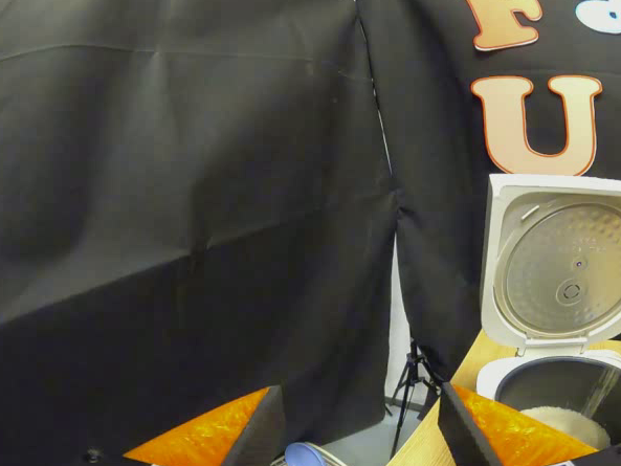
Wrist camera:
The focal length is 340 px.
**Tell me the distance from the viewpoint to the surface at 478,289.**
0.942m

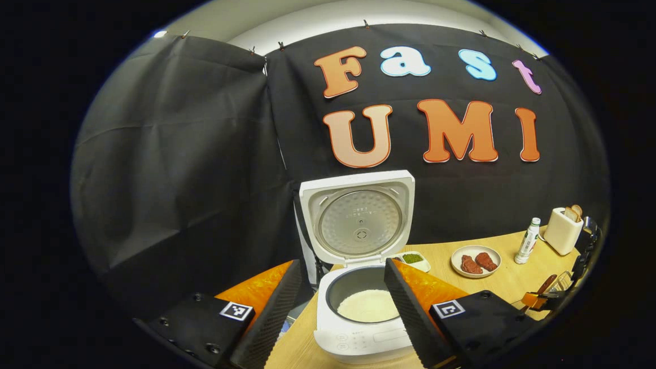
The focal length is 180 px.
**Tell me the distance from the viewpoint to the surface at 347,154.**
0.865m

